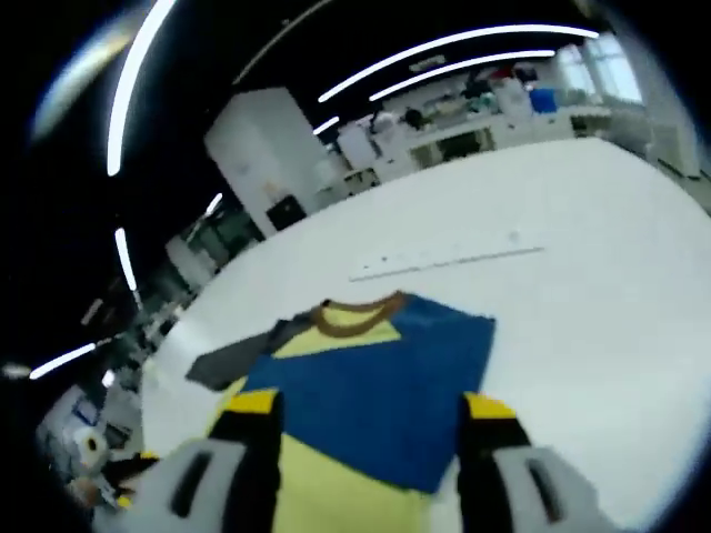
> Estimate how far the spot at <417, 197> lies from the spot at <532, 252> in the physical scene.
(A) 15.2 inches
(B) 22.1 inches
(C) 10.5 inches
(A) 15.2 inches
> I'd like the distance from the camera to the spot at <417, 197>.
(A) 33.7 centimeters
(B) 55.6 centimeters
(B) 55.6 centimeters
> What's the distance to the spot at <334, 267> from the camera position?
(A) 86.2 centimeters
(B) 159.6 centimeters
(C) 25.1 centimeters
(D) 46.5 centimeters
(D) 46.5 centimeters
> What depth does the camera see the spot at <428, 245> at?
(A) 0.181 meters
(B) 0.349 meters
(B) 0.349 meters
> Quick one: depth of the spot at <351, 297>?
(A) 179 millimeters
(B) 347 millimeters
(B) 347 millimeters
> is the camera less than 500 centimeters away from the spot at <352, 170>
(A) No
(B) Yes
(B) Yes
